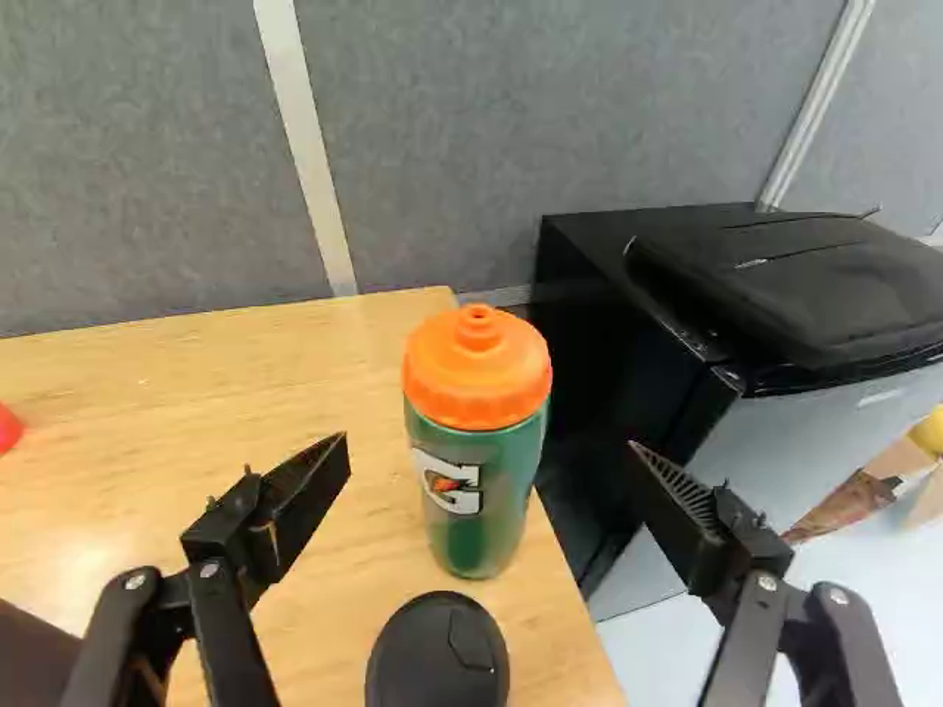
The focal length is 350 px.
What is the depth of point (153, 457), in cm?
32.4
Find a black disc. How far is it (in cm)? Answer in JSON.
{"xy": [439, 656], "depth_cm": 22.0}
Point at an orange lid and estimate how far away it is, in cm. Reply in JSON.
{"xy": [479, 368], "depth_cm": 13.4}
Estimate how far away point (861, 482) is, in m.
0.740
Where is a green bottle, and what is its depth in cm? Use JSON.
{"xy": [479, 508], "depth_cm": 17.6}
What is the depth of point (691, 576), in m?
0.122
